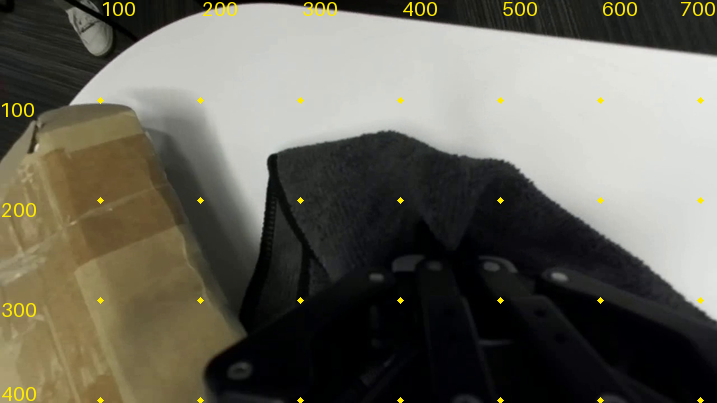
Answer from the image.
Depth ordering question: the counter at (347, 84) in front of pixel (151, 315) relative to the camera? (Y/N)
N.
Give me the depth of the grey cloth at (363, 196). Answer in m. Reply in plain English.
0.159m or so.
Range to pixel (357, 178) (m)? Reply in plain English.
About 0.162m.
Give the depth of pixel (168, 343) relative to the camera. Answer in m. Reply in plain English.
Roughly 0.149m from the viewpoint.
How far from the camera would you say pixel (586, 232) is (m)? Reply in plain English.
0.151m from the camera.
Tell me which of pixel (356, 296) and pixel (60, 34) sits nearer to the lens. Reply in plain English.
Pixel (356, 296), it seems.
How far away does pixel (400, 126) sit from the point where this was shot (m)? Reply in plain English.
Around 0.185m.
